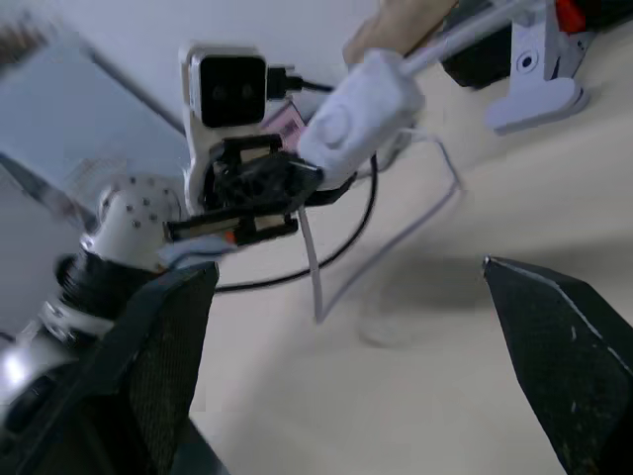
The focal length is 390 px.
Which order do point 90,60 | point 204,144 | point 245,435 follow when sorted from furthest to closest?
point 90,60, point 245,435, point 204,144

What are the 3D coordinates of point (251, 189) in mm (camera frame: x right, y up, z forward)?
(-33, 26, 216)

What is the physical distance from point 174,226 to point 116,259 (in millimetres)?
98

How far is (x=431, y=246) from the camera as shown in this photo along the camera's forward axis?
0.311m

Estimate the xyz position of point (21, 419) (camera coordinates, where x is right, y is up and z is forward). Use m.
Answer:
(-0.177, -0.111, 0.235)

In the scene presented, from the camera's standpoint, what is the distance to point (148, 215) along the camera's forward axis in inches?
11.12

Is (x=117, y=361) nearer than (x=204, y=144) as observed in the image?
Yes

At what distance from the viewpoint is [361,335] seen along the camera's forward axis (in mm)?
304

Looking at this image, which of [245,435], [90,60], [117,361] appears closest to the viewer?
[117,361]

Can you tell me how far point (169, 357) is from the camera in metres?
0.071

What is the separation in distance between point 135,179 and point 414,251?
0.743ft

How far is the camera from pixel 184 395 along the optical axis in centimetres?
7.8

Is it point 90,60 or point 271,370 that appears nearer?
point 271,370

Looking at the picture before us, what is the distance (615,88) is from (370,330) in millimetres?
247

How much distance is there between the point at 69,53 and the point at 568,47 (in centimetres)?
116.1

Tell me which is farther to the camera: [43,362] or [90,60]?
[90,60]

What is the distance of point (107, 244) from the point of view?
0.277 meters

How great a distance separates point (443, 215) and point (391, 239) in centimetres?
5.3

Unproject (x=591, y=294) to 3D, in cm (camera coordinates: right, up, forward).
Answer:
(5.1, -1.0, 7.1)

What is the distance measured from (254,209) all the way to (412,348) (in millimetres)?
139

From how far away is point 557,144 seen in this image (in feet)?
0.923

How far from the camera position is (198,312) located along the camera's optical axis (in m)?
0.088

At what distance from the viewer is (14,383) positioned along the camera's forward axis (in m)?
0.254
